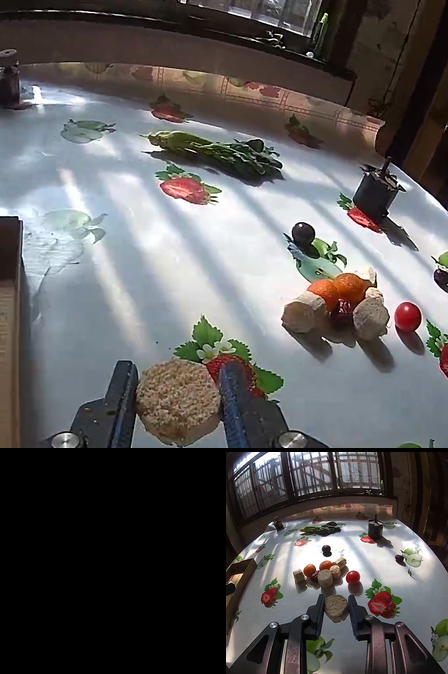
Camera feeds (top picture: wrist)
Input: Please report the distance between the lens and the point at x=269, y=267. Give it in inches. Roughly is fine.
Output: 14
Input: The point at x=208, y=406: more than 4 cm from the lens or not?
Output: Yes
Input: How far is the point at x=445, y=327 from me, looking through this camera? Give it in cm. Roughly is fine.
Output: 36
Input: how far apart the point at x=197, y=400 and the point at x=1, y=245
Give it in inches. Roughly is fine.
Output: 9
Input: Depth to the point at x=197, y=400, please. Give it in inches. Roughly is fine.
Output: 4
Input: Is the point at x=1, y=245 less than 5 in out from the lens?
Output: No
